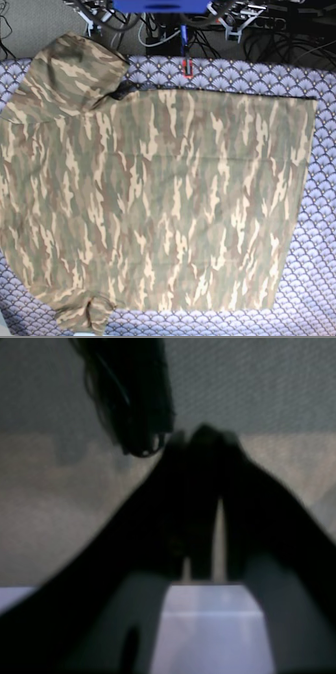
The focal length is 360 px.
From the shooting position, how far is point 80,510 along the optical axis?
863mm

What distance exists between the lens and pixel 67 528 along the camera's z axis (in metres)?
0.915

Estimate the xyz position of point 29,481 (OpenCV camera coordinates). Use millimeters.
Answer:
(-292, -54, 802)

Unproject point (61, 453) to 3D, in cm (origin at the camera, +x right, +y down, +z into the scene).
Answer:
(-20.9, -10.7, 74.1)

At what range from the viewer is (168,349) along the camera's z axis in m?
0.550

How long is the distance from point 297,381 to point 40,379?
43.6cm

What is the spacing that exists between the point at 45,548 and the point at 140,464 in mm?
400

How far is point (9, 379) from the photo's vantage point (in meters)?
0.627

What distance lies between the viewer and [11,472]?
30.91 inches

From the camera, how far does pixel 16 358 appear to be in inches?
23.53

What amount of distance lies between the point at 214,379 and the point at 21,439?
15.42 inches

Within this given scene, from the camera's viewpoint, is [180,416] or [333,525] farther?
[333,525]

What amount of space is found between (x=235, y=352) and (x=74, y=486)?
0.450 metres

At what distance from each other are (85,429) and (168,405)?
184mm

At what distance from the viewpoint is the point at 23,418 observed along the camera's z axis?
0.684 m

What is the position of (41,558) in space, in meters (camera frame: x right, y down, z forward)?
(-0.334, 0.140, 1.020)

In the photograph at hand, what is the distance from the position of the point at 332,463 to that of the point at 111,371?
46.2cm

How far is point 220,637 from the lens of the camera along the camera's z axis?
1.031 m

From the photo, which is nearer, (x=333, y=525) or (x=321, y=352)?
(x=321, y=352)

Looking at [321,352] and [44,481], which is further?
[44,481]

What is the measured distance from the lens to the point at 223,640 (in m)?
1.028
